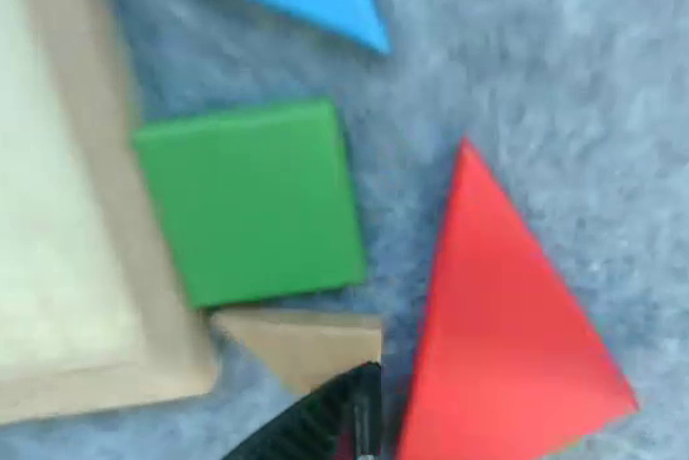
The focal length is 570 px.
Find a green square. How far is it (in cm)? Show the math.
Position in the image: (251, 190)
Endpoints: (160, 220), (350, 186)
Span in the image = sqrt((350 - 160)^2 + (220 - 186)^2) = 193 px
True span: about 3.7 cm
Distance = focal length * true span / span in the image = 570 * 3.7 / 193 = 10.9 cm
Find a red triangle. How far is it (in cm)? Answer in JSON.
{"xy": [518, 377], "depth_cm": 11.9}
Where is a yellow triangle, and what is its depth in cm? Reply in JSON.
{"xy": [307, 348], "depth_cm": 12.3}
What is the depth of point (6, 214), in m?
0.11
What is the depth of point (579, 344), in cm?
11.7
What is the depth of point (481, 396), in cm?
12.1
